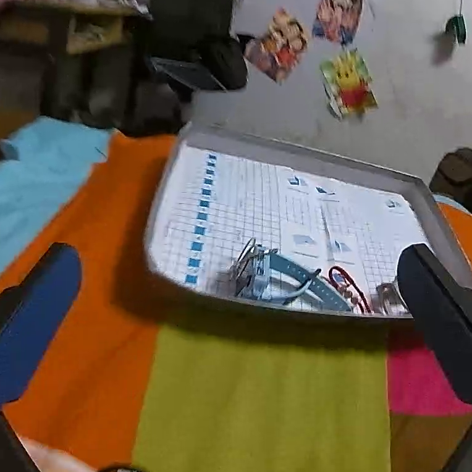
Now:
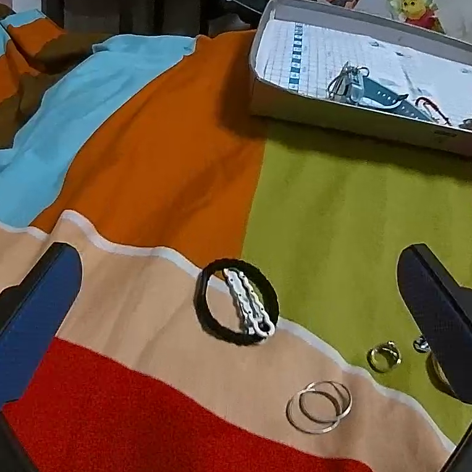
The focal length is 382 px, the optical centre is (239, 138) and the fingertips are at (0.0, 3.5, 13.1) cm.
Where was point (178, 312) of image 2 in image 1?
out of view
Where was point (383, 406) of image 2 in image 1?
out of view
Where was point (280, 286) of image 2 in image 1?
out of view
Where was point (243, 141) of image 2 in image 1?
[136, 325]
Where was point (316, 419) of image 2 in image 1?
out of view
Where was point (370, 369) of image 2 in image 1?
out of view
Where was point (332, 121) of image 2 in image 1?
[232, 308]
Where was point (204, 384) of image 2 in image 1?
out of view
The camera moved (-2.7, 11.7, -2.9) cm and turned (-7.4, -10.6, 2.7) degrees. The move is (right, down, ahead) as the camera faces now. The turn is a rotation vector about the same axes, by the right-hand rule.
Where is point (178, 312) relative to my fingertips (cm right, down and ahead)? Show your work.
Match in image 1: out of view, so can't triangulate
Estimated depth ≈ 20.4 cm
Right of the camera ≈ -3.6 cm
Down from the camera ≈ 10.1 cm
Offset = (right, down, depth) − fingertips = (-3.6, 10.1, 20.4) − (0.0, 3.5, 13.1) = (-3.6, 6.6, 7.3) cm
Would closing now pinch that exact spot? no
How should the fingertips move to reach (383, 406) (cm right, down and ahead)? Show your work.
Match in image 1: out of view, so can't triangulate
Estimated depth ≈ 17.0 cm
Right of the camera ≈ 8.4 cm
Down from the camera ≈ 15.6 cm
Offset = (right, down, depth) − fingertips = (8.4, 15.6, 17.0) − (0.0, 3.5, 13.1) = (8.4, 12.1, 3.9) cm
Would closing now pinch that exact spot? no
